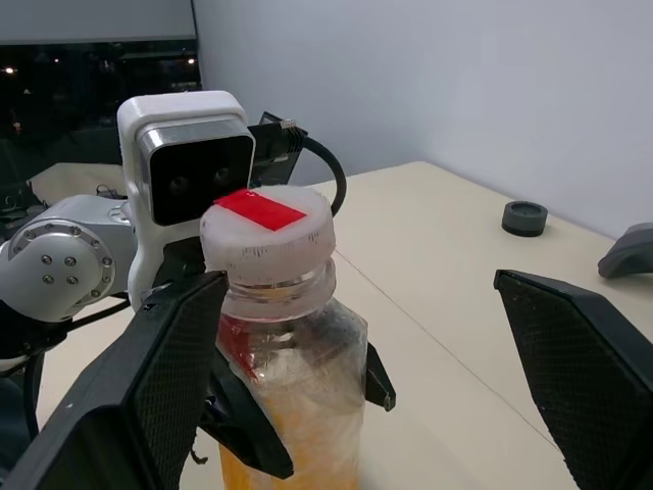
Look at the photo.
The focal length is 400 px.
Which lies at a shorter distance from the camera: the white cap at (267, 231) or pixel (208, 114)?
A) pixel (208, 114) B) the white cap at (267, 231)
B)

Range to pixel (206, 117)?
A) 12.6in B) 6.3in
B)

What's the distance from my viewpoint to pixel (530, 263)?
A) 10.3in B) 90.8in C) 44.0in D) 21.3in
D)

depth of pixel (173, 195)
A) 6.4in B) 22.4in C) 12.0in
A)

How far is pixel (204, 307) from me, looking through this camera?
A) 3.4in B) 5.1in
A)

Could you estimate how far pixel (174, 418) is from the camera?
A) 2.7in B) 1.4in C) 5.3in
A)

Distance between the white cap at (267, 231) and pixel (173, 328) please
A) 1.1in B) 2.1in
B)

